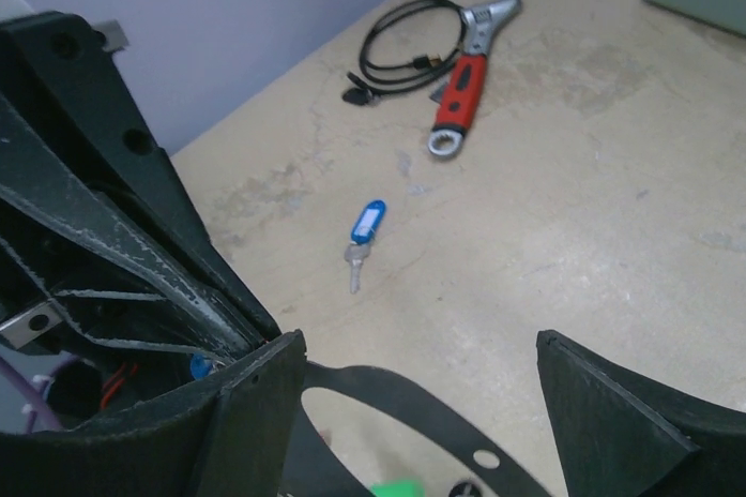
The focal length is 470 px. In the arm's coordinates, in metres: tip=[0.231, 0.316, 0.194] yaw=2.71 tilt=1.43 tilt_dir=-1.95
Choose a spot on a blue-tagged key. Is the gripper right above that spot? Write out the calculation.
Blue-tagged key: pixel (373, 213)
Where the gripper would land: (519, 444)
Offset right in the picture ≈ -0.110 m
Offset up in the picture ≈ 0.206 m
Picture right, in the arm's axes = (cos(yaw), sin(yaw)) = (cos(2.71), sin(2.71)) = (-0.908, 0.418)
Picture up, in the arm's axes = (-sin(yaw), cos(yaw)) = (-0.418, -0.908)
Move = offset right * picture right + offset up * picture up = -0.110 * (-0.908, 0.418) + 0.206 * (-0.418, -0.908) = (0.014, -0.233) m
Goal = tip + move = (0.231, 0.316) + (0.014, -0.233) = (0.245, 0.083) m
Length of the move = sqrt(0.014^2 + (-0.233)^2) = 0.233 m
Lined up (within 0.02 m)? 0.233 >= 0.02, so no
